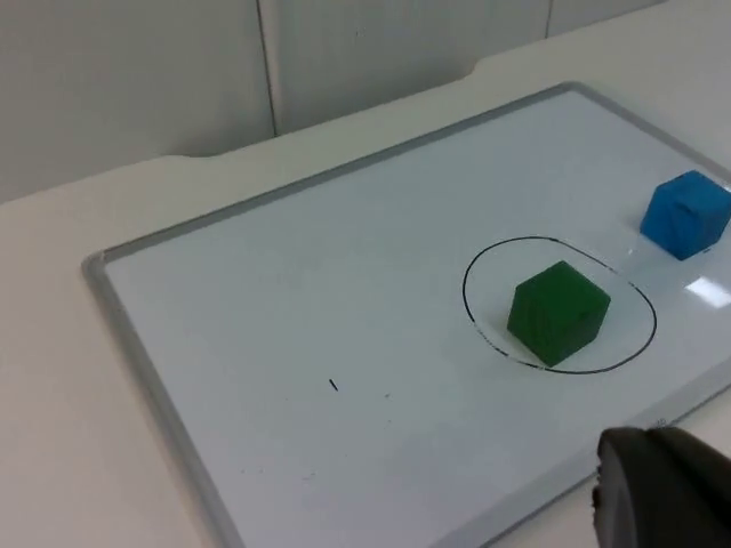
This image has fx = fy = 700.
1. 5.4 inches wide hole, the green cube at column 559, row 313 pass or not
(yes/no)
yes
